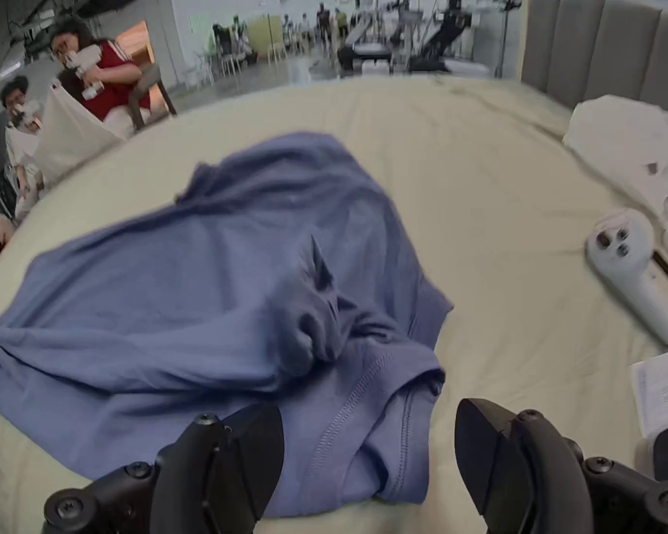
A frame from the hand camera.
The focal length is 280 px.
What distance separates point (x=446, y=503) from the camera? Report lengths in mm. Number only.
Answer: 99
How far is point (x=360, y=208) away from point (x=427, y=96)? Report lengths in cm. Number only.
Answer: 43.0
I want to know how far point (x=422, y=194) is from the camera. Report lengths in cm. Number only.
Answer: 26.0
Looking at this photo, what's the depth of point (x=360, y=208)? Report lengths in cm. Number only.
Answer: 24.7
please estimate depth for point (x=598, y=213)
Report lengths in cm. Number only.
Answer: 21.1
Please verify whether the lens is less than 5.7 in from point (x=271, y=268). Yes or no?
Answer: no
